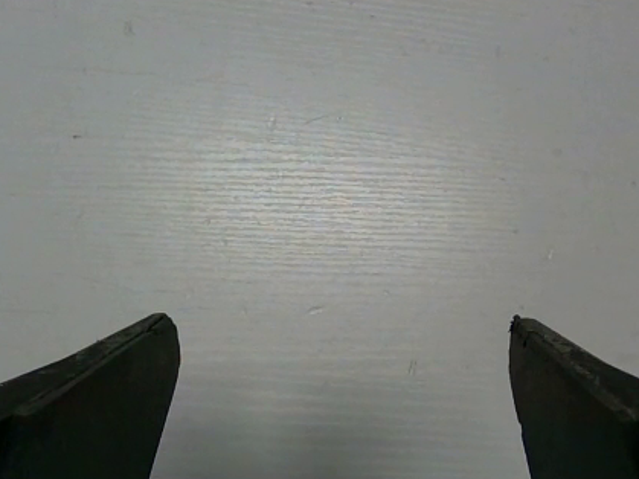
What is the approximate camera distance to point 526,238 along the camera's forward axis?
0.270 m

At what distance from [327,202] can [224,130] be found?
5.4 centimetres

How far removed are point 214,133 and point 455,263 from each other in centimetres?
12.0

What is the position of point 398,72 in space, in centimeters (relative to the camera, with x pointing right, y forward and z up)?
(3.7, 27.5, 7.6)

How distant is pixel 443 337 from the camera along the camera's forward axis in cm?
26.1

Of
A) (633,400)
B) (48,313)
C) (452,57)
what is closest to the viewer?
(633,400)

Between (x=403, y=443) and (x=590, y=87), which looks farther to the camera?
(x=590, y=87)

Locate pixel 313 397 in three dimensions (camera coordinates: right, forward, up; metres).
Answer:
(-0.002, 0.254, -0.067)

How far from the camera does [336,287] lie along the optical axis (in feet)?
0.855

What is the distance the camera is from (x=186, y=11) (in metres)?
0.270

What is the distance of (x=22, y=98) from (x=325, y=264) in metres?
0.145

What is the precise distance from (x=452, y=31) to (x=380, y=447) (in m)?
0.192

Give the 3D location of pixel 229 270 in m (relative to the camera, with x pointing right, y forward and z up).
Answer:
(-0.038, 0.258, -0.013)

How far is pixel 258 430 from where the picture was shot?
9.87 inches

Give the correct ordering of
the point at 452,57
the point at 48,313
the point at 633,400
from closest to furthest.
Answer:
the point at 633,400, the point at 48,313, the point at 452,57

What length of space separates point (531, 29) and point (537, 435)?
22.3 cm

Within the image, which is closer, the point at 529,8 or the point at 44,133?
the point at 44,133

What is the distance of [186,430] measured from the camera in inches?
9.78

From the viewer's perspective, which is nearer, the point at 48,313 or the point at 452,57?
the point at 48,313

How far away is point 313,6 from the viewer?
0.903ft

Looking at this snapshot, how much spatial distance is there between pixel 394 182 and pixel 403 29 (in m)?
0.072

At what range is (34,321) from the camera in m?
0.249

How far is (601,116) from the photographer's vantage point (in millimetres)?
281
